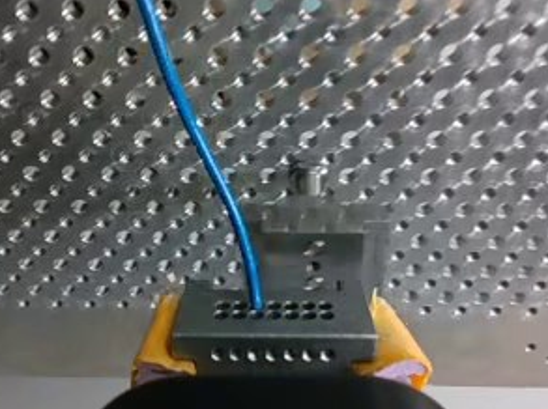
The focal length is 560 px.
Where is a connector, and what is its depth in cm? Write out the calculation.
Location: (274, 320)
Opposite edges: (178, 302), (367, 302)
Size in pixels = 367 − 178 = 189 px
Actual size ≈ 4.0 cm
Depth = focal length × actual size / size in pixels = 560 × 4.0 / 189 = 11.9 cm
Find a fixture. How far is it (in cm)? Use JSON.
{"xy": [320, 241], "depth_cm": 16.1}
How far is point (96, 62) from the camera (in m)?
0.252
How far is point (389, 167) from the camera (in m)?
0.277
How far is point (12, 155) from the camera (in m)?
0.283
